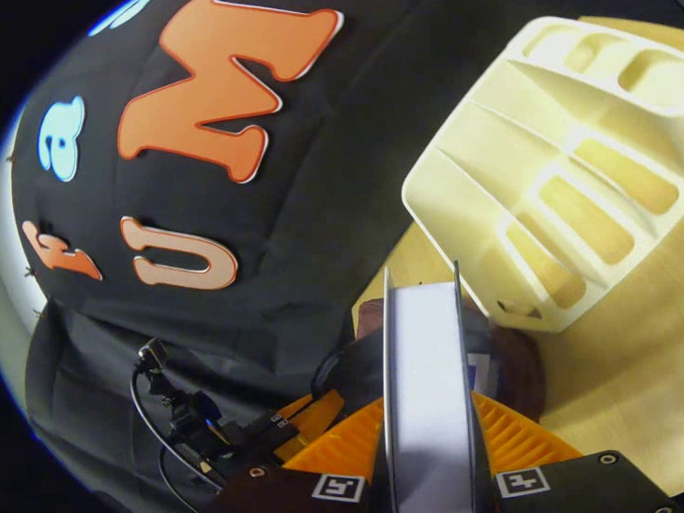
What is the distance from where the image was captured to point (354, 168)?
538 mm

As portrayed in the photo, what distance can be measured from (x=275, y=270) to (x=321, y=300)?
7.57 inches

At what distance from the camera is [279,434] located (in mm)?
233

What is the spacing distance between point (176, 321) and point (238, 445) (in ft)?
2.159

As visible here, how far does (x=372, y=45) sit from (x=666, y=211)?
18.75 inches

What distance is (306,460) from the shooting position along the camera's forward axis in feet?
0.262

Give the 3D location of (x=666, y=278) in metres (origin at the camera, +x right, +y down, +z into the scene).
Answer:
(0.318, 0.020, 0.165)

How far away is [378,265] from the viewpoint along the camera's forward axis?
0.775m

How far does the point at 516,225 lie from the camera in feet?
1.287

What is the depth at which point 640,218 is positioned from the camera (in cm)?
20.4

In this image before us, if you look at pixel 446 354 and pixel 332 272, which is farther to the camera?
pixel 332 272

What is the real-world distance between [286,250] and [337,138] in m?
0.296

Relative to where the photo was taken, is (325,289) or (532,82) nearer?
(532,82)

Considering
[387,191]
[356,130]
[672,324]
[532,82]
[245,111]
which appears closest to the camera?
[672,324]

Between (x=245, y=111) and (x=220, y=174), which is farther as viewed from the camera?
(x=220, y=174)

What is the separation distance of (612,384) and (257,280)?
715 mm

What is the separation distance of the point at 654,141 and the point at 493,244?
30.2cm

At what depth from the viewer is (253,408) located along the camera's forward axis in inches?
34.82

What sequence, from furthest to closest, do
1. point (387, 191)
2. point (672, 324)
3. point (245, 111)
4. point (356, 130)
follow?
1. point (387, 191)
2. point (356, 130)
3. point (245, 111)
4. point (672, 324)

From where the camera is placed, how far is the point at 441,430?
86 mm

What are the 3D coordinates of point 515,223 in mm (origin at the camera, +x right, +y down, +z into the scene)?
(257, -60, 393)

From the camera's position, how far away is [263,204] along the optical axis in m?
0.557

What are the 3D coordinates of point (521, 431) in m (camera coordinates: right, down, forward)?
(0.060, 0.073, 0.076)
